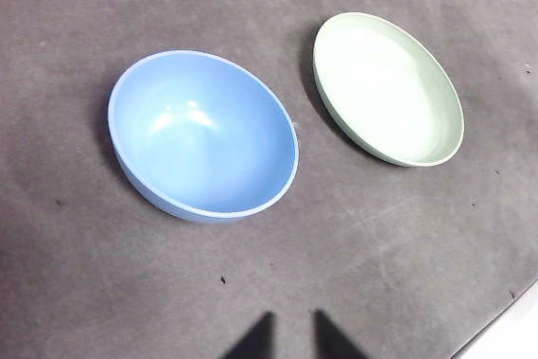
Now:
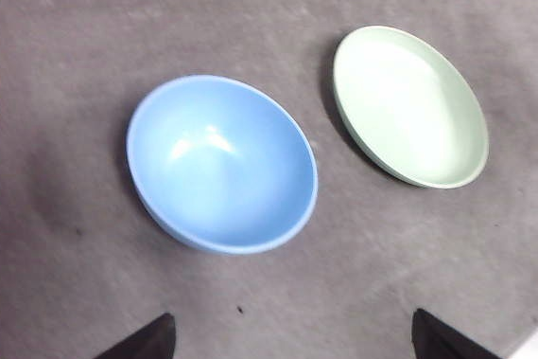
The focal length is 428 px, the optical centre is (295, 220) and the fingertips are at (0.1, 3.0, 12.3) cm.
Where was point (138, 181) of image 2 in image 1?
[120, 150]
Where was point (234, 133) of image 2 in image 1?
[215, 108]
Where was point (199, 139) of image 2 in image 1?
[181, 114]
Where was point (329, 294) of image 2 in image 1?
[311, 266]
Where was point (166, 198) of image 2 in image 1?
[148, 168]
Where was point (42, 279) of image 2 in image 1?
[21, 248]
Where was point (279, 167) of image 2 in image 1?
[260, 142]
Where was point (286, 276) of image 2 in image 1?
[269, 248]
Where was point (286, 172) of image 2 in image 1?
[267, 147]
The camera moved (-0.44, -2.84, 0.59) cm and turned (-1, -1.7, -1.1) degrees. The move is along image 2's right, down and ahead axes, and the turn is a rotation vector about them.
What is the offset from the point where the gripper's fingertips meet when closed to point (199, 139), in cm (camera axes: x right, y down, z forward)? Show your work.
Same point in image 1: (181, 114)
Lens distortion: small
Without the rotation = (181, 114) rotated by (1, 1.7, 1.1) degrees = (196, 105)
Parallax in y = 105 - 139 = -34 px
Pixels from centre = 105 - 220 = -115 px
Depth = (focal length * move down - pixels from centre * move ahead) / parallax = (428 * (-2.84) - (-115) * 0.59) / (-34) = (-1215.52 - (-67.85)) / (-34) = -1147.67 / (-34) = 33.8 cm
Right of the camera = (x - centre x) * depth / focal length = (199 - 295) * 33.8 / 428 = -7.6 cm
Down from the camera = (y - centre y) * depth / focal length = (139 - 220) * 33.8 / 428 = -6.4 cm
From the fingertips = (right, down, depth) - fingertips = (-7.6, -6.4, 33.8) - (0.1, 3.0, 12.3) = (-7.7, -9.4, 21.5) cm
Would the fingertips close on that exact spot? no
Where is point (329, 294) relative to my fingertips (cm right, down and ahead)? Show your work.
Same point in image 1: (311, 266)
Lens distortion: small
Without the rotation = (311, 266) rotated by (1, 1.7, 1.1) degrees = (323, 259)
Parallax in y = 259 - 294 = -35 px
Pixels from centre = 259 - 220 = 39 px
Depth = (focal length * move down - pixels from centre * move ahead) / parallax = (428 * (-2.84) - 39 * 0.59) / (-35) = (-1215.52 - 23.01) / (-35) = -1238.53 / (-35) = 35.4 cm
Right of the camera = (x - centre x) * depth / focal length = (329 - 295) * 35.4 / 428 = 2.8 cm
Down from the camera = (y - centre y) * depth / focal length = (294 - 220) * 35.4 / 428 = 6.1 cm
From the fingertips = (right, down, depth) - fingertips = (2.8, 6.1, 35.4) - (0.1, 3.0, 12.3) = (2.7, 3.1, 23.1) cm
Would the fingertips close on that exact spot? no
